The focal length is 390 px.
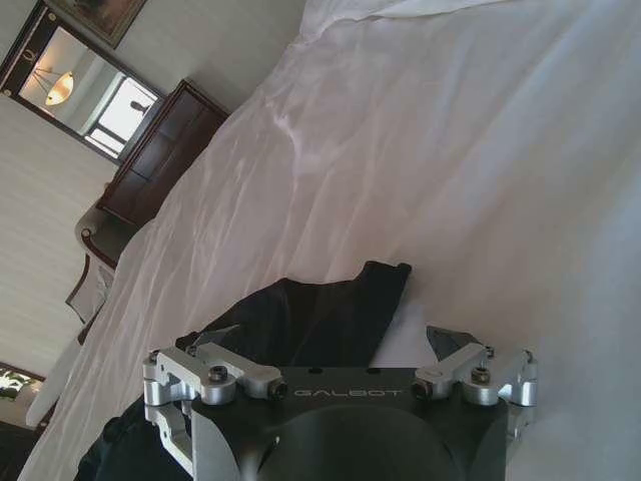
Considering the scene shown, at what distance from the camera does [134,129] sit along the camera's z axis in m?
3.073

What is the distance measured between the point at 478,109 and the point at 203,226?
1.818ft

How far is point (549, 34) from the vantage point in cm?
25.5

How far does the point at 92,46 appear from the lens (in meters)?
2.781

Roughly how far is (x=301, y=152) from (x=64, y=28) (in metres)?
3.101

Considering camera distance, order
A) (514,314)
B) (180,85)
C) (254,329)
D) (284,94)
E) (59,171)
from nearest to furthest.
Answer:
(514,314) < (254,329) < (284,94) < (180,85) < (59,171)

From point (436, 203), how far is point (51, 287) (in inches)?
157.58

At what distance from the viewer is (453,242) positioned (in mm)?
232

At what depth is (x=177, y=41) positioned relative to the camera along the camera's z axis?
115.01 inches

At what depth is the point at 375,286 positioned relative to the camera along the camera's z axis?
243 mm

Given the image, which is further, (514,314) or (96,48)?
(96,48)

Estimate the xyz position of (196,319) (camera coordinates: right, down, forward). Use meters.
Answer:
(-0.150, 0.095, 0.492)

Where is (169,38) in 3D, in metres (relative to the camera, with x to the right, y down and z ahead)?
(-1.091, -1.537, 2.900)

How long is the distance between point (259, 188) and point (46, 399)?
3523mm

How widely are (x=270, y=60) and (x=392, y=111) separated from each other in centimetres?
309.3

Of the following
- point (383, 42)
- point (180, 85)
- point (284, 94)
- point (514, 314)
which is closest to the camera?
point (514, 314)

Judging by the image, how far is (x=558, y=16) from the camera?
257 millimetres

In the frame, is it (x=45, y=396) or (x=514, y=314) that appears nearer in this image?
(x=514, y=314)

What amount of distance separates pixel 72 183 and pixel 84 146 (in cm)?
32.8

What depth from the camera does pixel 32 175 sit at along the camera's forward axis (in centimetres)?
304.8

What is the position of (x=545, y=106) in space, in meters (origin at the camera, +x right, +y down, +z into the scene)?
(0.133, -0.080, 0.224)

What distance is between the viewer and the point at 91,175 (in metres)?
3.151

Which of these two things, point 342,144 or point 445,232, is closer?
point 445,232
